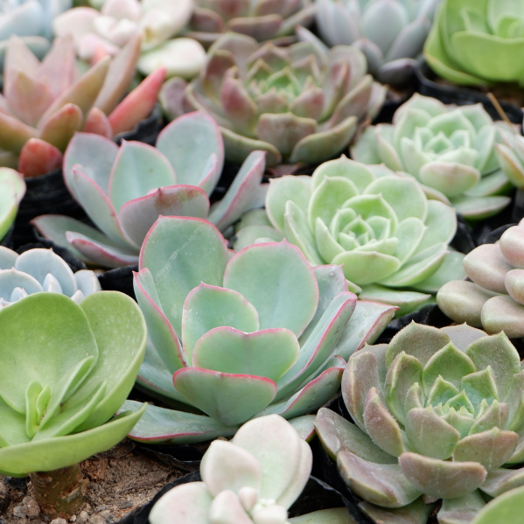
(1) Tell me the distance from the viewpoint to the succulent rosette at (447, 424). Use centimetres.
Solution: Estimated at 28.5 centimetres.
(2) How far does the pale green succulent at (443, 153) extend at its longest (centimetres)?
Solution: Roughly 5.9 centimetres.
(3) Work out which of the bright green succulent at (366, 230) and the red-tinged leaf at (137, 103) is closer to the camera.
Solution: Looks like the bright green succulent.
